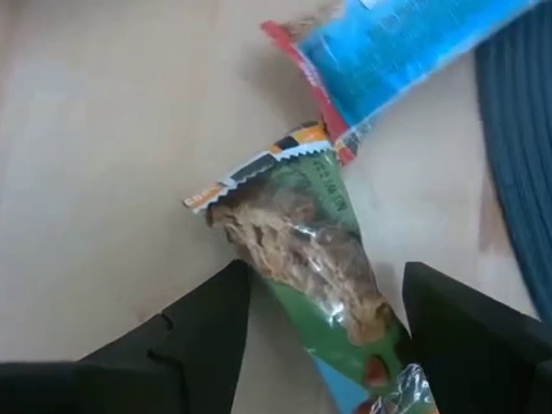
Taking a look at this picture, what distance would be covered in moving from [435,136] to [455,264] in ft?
0.121

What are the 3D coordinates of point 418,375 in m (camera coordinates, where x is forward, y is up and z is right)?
(0.095, -0.040, 0.034)

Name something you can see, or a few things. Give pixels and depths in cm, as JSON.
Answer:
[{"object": "blue bar", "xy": [426, 30], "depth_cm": 10.3}, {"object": "green bar", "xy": [313, 252], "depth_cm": 9.1}]

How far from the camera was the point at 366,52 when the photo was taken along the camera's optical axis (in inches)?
4.07

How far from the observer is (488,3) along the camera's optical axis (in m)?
0.105

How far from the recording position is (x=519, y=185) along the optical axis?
0.117m

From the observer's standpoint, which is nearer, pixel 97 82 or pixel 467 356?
pixel 467 356

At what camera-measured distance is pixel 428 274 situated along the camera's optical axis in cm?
9.7

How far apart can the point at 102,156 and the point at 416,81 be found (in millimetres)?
84

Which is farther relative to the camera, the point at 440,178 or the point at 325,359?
the point at 440,178

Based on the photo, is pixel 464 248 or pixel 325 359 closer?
pixel 325 359

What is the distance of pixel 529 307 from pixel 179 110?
4.41 inches

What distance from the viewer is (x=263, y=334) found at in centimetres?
10.4

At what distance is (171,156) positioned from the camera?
0.349 feet

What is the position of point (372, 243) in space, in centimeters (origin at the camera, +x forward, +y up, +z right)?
(11.0, -1.0, 2.6)

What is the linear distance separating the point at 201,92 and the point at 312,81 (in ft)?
0.097

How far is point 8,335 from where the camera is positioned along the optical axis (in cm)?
9.7

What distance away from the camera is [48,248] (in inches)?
3.95
